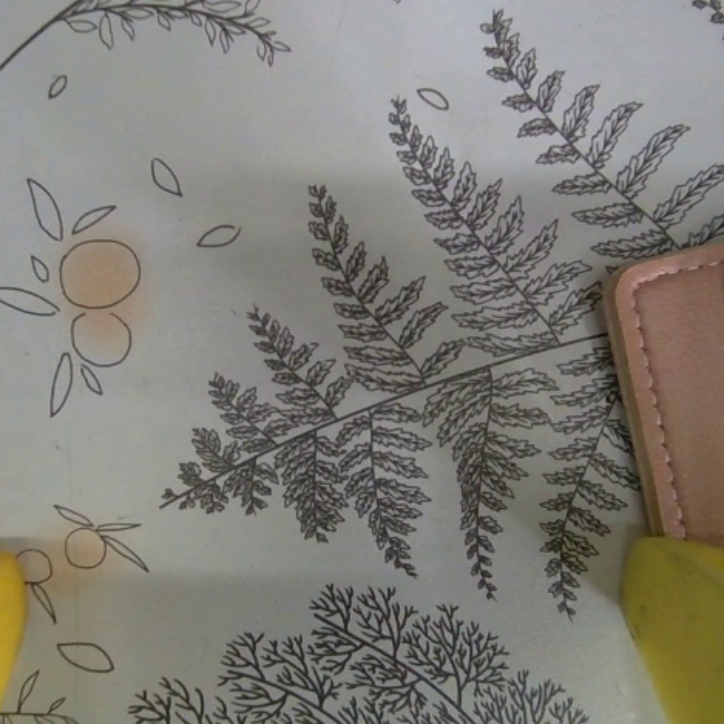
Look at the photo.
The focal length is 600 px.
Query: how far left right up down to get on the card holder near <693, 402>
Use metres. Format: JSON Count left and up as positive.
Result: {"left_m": -0.055, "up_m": 0.027}
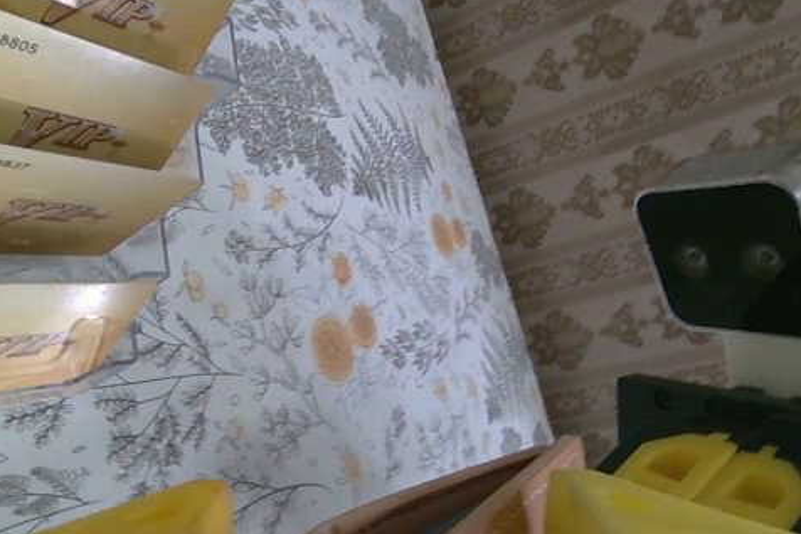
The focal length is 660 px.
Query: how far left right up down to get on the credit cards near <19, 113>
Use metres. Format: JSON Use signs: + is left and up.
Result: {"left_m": 0.090, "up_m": 0.036}
